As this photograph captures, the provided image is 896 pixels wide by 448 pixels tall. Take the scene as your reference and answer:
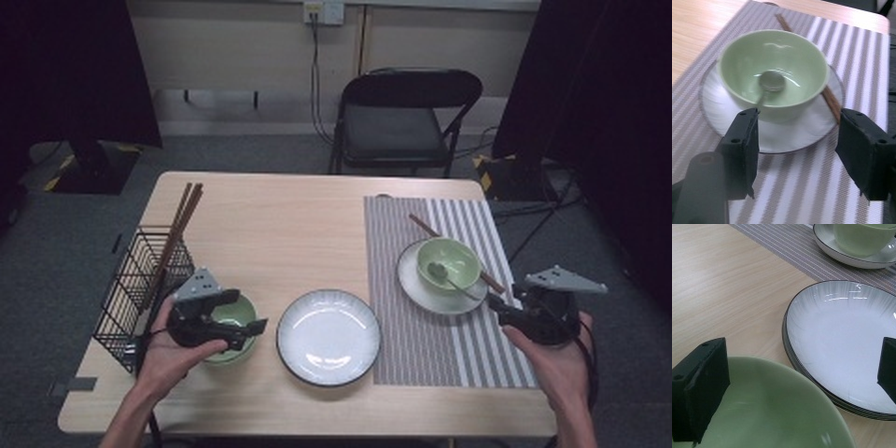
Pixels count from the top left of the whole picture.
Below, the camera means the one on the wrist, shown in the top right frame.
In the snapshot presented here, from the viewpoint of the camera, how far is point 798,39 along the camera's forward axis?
254 millimetres

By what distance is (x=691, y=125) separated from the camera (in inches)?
10.05

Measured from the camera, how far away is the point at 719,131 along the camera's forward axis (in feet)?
0.734

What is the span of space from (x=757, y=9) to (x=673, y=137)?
30.7 centimetres

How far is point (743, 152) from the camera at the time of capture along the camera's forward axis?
2.76 inches

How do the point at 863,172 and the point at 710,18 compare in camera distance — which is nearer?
the point at 863,172

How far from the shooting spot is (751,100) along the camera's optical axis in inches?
10.32

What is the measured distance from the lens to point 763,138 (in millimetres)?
236

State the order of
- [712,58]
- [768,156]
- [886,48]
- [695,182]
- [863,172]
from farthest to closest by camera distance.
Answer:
[886,48]
[712,58]
[768,156]
[863,172]
[695,182]

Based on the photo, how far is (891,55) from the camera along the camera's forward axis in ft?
4.573

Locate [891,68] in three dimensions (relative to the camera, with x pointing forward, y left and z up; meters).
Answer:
(1.318, -0.693, 0.282)

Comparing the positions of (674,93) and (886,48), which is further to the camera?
(886,48)

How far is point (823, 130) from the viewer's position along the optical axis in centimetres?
23.9

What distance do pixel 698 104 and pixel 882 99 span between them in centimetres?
26.3

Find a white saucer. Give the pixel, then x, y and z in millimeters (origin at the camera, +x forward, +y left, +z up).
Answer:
[789,136], at (237, -6, -28)

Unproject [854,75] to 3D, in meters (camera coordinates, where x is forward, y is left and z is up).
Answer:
(0.329, -0.112, 0.058)

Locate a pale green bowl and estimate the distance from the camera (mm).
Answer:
[774,65], 282 mm

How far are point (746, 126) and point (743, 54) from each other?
0.193 m

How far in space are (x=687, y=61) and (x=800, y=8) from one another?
10.33 inches
